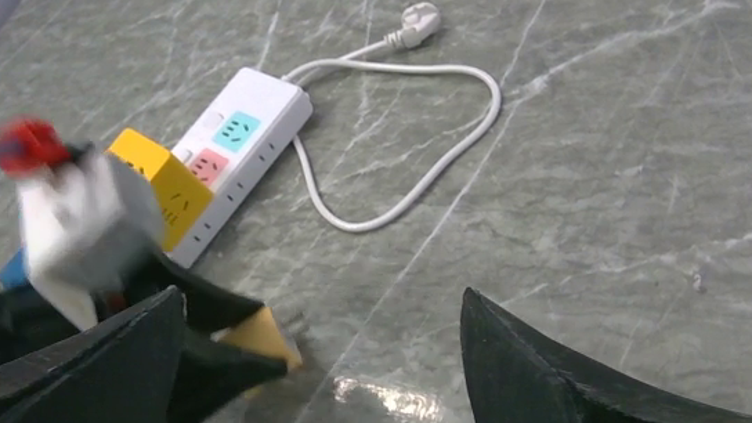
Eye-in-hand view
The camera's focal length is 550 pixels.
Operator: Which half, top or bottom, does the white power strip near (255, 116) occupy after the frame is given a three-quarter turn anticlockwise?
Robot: top
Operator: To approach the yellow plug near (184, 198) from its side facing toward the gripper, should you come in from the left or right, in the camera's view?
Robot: right
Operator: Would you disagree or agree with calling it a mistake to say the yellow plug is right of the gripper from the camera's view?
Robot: agree
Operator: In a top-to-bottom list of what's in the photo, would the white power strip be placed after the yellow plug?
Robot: no
